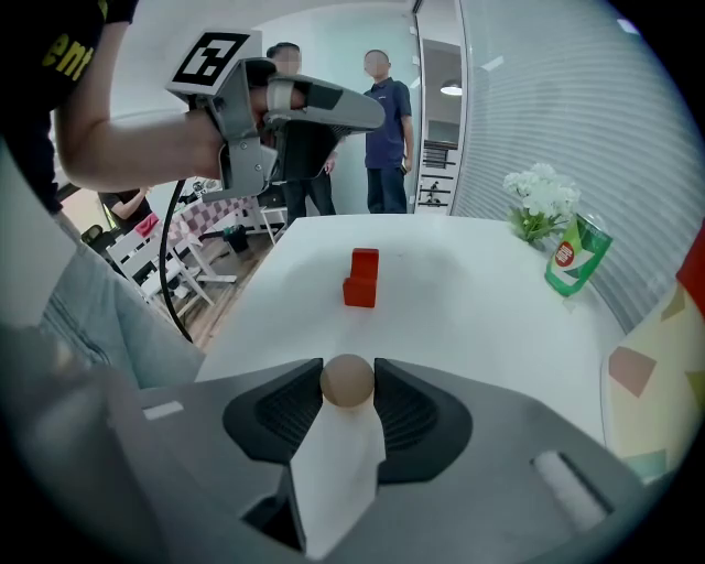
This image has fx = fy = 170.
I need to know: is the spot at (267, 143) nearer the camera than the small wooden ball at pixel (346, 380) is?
No
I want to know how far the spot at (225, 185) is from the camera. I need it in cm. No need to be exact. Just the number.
12
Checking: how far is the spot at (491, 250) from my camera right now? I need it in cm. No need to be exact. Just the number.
22
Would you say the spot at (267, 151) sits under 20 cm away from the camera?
Yes
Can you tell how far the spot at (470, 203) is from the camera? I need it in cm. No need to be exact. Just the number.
64
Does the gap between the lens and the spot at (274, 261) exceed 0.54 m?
No
